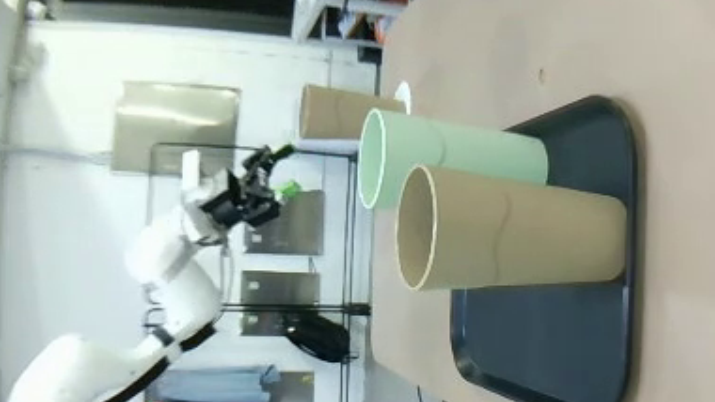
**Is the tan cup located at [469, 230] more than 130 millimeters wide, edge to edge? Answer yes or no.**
no

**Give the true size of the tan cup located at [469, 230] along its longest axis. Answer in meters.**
approx. 0.17 meters

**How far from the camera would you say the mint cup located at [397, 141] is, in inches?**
approx. 21 inches

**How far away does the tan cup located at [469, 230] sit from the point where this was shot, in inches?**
approx. 17 inches

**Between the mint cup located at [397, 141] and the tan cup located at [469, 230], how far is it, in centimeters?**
approx. 15 centimeters

